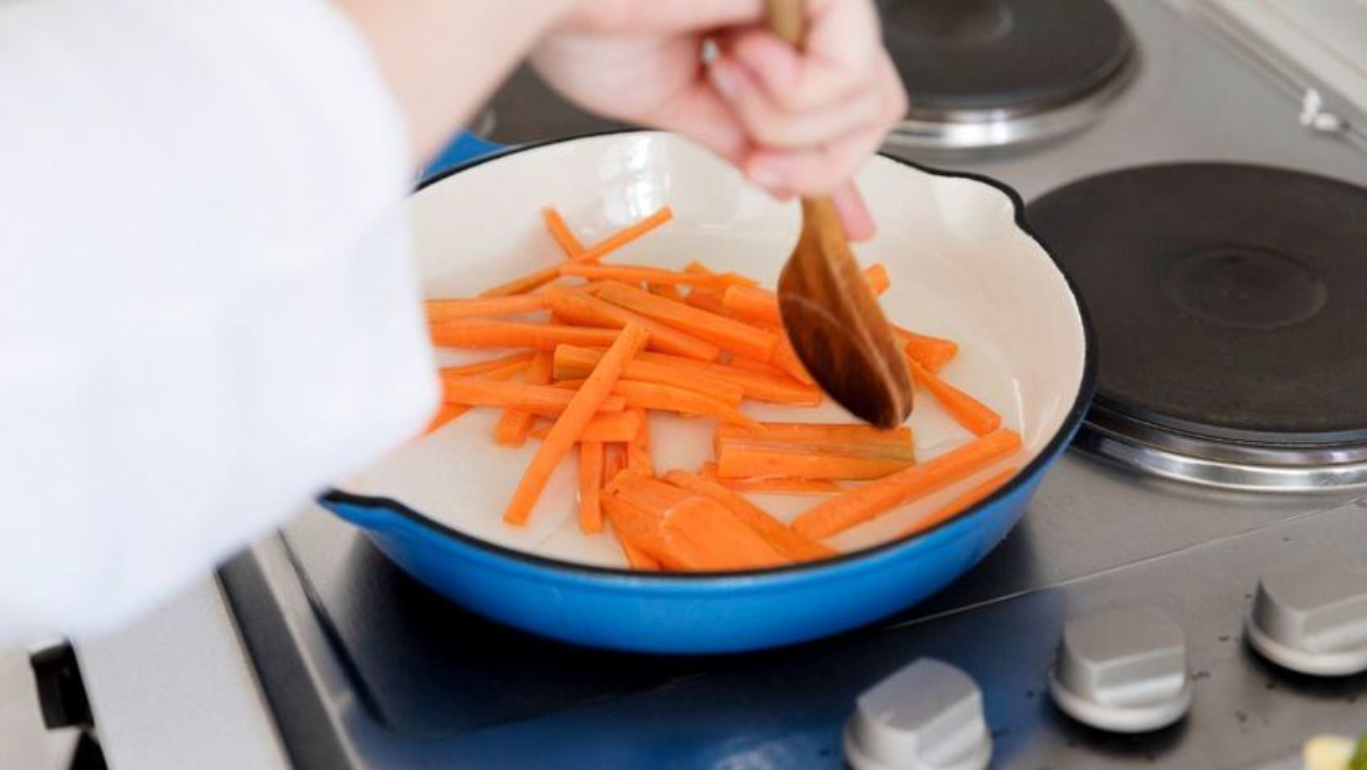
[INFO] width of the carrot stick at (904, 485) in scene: 0.4 inches
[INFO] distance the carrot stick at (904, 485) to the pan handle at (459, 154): 11.4 inches
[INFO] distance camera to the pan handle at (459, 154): 39.8 inches
